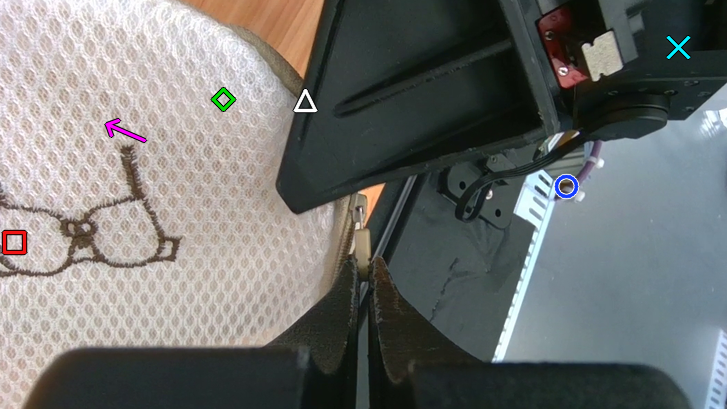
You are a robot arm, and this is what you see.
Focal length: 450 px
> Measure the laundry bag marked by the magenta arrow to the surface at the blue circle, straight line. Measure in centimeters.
About 36.8 cm.
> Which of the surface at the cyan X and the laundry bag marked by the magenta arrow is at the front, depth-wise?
The laundry bag marked by the magenta arrow.
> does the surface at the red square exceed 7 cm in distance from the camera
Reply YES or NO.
YES.
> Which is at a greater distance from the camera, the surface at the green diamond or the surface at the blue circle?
The surface at the blue circle.
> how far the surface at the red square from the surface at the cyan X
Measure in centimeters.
About 29.0 cm.
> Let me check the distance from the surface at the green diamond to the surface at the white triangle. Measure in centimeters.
About 2.5 cm.
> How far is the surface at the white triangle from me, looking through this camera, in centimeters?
About 12.2 cm.
